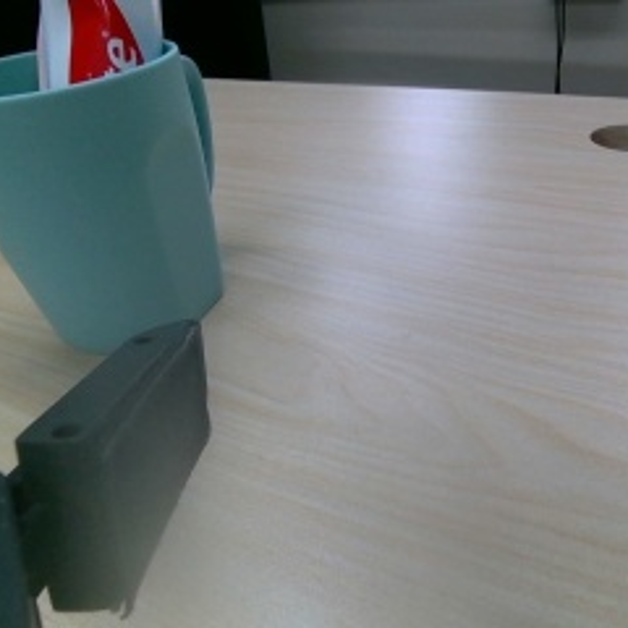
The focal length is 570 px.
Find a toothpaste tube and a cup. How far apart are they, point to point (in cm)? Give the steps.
Toothpaste tube: at (98, 32), depth ~ 19.3 cm
Cup: at (77, 163), depth ~ 18.3 cm
Difference across the image ~ 4.8 cm
Depth difference = 19.3 - 18.3 = 1.0 cm
Distance = sqrt(difference across the image**2 + depth difference**2) = sqrt(4.8**2 + 1.0**2) = 4.9 cm
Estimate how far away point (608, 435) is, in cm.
16.8
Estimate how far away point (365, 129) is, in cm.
41.8
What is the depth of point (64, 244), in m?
0.200
